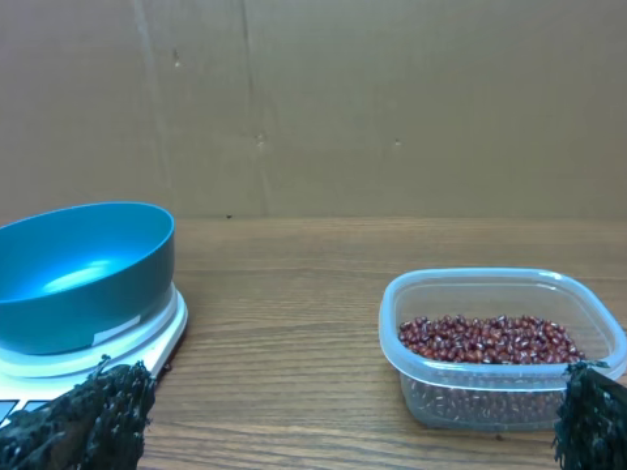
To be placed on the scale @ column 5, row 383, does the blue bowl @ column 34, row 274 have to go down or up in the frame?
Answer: down
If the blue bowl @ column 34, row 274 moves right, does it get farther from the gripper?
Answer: no
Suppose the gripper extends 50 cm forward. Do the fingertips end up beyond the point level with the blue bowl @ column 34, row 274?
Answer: yes
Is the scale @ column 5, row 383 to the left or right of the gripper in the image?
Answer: left
